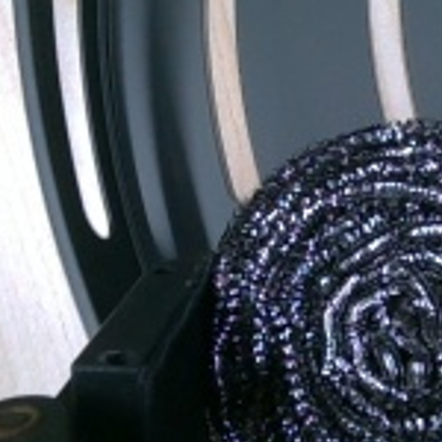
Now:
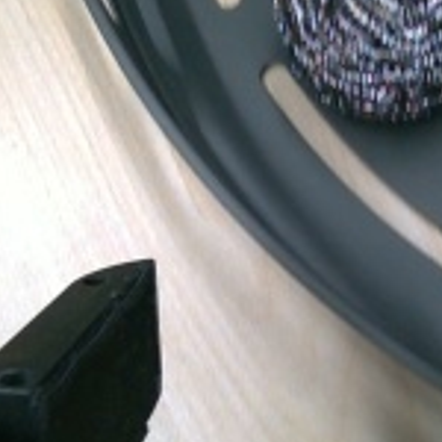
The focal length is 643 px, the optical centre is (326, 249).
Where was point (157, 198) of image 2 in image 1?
hidden
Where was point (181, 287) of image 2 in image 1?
out of view
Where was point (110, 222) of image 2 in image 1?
out of view
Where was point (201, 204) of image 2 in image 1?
out of view
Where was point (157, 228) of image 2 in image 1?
out of view
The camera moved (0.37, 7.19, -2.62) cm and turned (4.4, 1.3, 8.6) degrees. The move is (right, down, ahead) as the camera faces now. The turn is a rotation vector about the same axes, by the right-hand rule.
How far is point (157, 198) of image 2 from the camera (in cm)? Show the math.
Match in image 1: hidden, so can't triangulate
Depth ≈ 17.7 cm
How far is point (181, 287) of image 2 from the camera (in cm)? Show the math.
Match in image 1: out of view, so can't triangulate
Depth ≈ 17.3 cm
